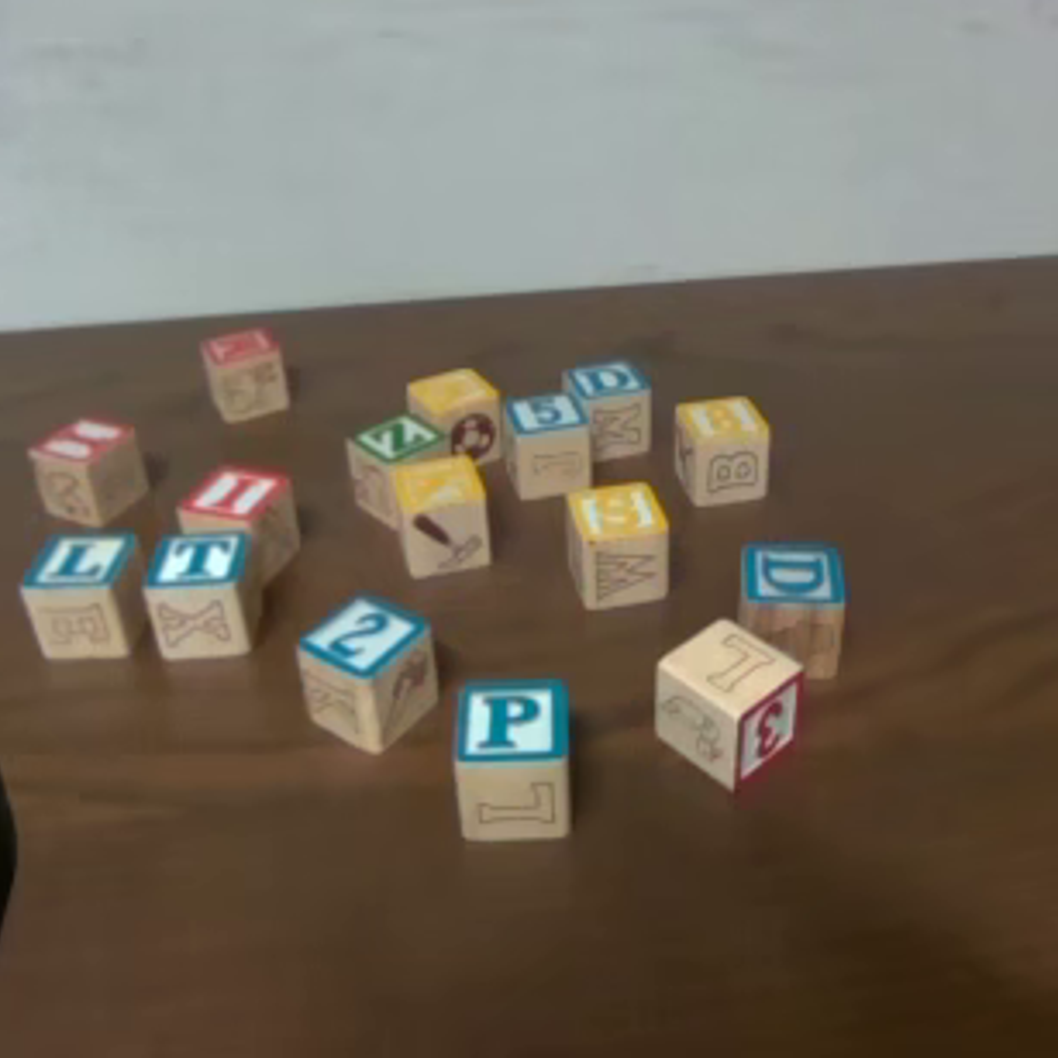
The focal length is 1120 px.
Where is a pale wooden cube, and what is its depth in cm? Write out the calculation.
Location: (732, 680)
Endpoints: (669, 656), (788, 745)
Span in pixels = √((788 - 669)² + (745 - 656)²) = 149 px
Physical span ≈ 4.2 cm
Distance from the camera = focal length × physical span / span in pixels = 1120 × 4.2 / 149 = 31.6 cm
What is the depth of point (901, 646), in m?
0.36
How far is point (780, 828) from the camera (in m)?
0.30
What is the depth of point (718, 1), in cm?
56.4
